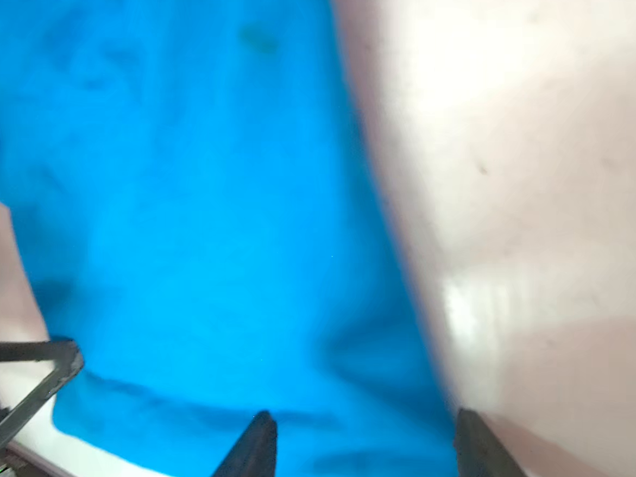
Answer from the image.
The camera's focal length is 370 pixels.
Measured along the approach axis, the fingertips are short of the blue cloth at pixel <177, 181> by 1.7 in.
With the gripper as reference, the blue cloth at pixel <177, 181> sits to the left.
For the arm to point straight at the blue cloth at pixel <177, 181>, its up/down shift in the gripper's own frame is 1.9 in up.
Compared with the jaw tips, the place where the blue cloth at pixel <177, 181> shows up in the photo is higher.
